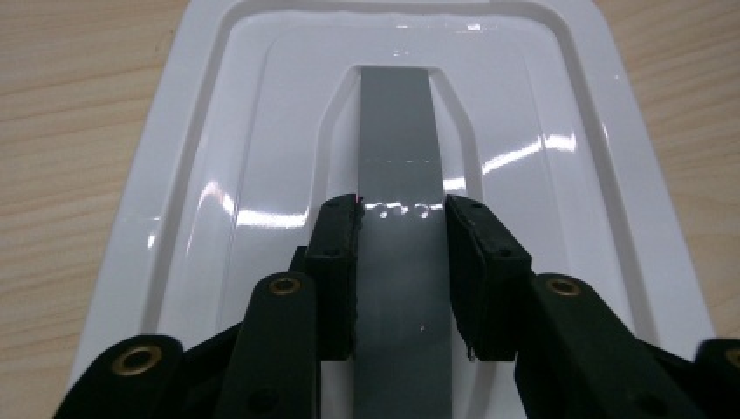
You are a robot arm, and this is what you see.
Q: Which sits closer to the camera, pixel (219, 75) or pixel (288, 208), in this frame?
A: Pixel (288, 208).
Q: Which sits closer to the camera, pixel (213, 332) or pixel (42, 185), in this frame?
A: Pixel (213, 332).
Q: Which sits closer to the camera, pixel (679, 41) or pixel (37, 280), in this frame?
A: Pixel (37, 280).
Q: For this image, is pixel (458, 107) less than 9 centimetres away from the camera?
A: No.
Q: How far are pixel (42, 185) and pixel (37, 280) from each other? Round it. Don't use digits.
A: Three centimetres.
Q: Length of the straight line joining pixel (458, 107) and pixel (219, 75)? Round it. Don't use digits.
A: Nine centimetres.
